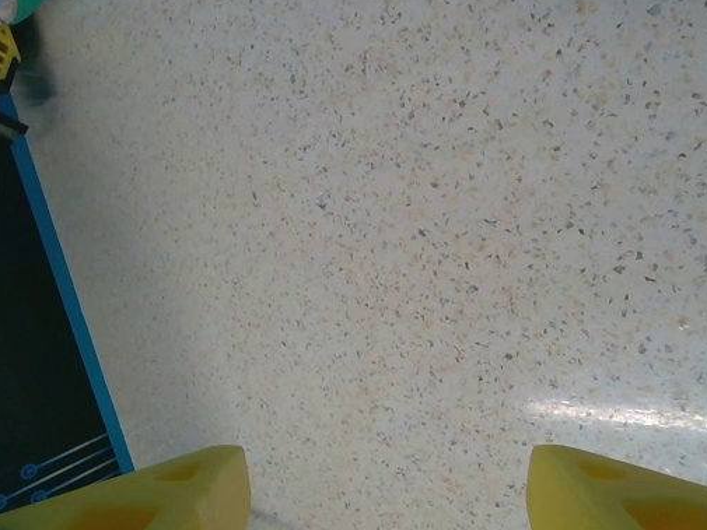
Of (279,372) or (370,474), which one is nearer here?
(370,474)

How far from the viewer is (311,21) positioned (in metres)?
0.29

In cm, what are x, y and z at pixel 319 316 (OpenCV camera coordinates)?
(-2.1, 3.3, 35.3)

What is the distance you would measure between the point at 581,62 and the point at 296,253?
20.5cm

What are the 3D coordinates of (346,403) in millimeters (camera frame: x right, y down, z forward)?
(-4, 90, 358)

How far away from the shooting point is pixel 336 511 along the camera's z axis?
0.40 metres

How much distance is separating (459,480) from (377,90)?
0.22m

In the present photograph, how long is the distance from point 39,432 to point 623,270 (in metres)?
0.73

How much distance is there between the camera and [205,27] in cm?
35.4

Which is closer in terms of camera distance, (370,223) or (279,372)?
(370,223)

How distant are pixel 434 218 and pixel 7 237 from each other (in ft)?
2.08

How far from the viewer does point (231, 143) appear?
367 millimetres

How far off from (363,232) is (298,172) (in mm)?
58

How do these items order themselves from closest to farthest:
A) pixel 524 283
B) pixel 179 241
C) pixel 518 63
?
1. pixel 518 63
2. pixel 524 283
3. pixel 179 241

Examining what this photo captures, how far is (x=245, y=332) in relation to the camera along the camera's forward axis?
16.49 inches

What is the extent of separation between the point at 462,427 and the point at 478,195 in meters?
0.13

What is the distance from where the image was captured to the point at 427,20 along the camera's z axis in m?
0.24

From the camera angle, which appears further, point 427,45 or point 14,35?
point 14,35

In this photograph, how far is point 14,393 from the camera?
2.262 ft

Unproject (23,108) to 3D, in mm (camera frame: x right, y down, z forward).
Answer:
(-362, -172, 614)

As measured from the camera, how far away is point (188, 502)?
70 mm

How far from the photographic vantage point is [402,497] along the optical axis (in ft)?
1.13

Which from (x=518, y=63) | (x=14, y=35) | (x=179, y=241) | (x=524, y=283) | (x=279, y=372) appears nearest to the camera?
(x=518, y=63)
